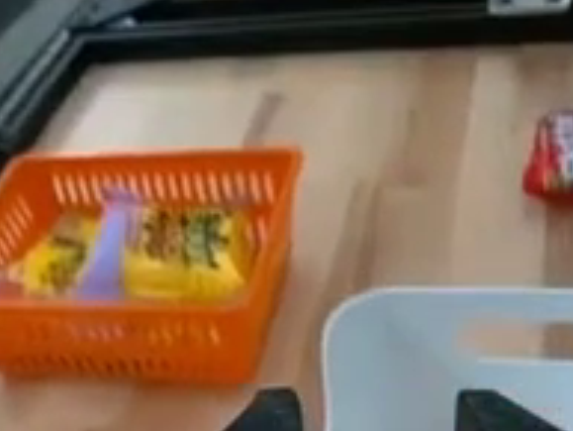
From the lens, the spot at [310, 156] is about 55.0 cm away.
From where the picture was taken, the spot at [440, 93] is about 58.0 cm away.
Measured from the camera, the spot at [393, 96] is 58.6 cm away.
